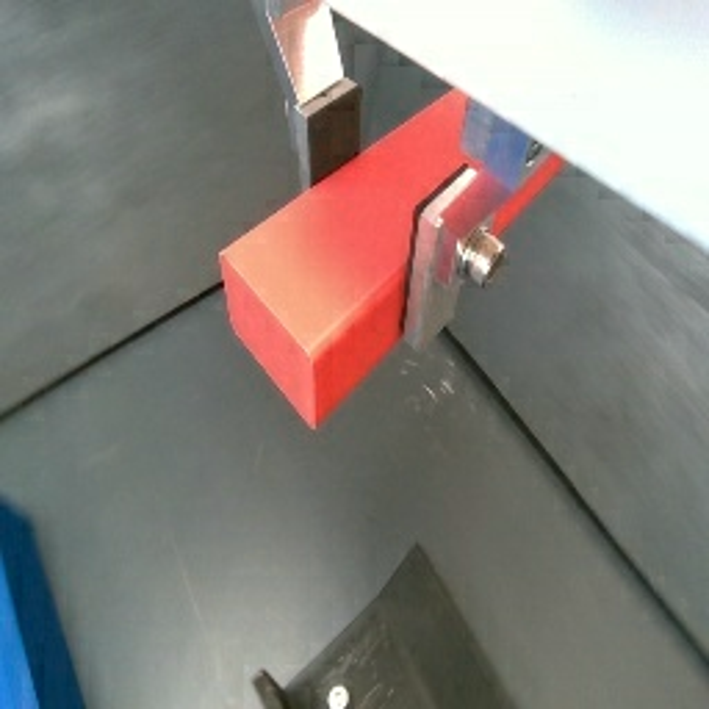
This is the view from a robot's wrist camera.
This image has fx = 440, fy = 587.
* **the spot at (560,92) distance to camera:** 2.6 in
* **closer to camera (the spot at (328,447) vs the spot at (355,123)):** the spot at (355,123)
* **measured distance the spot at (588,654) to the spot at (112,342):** 15.5 in
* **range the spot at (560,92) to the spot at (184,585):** 11.8 in
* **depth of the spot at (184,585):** 11.4 in
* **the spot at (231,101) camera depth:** 15.2 in
